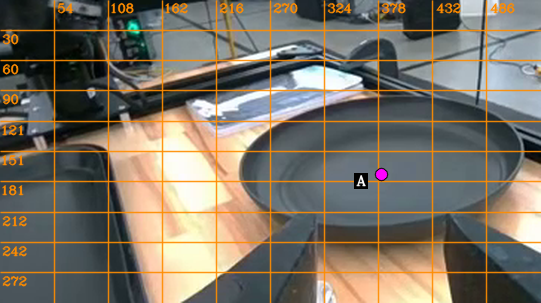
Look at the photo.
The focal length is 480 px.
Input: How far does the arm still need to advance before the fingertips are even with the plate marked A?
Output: approximately 32.4 centimeters
